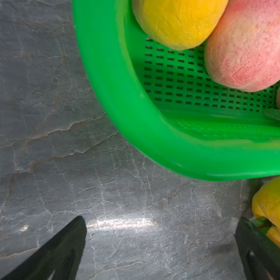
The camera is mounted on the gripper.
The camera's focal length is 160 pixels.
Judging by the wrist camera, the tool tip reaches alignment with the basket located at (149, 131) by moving up.
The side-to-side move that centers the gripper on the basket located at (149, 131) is 0.3 centimeters left.
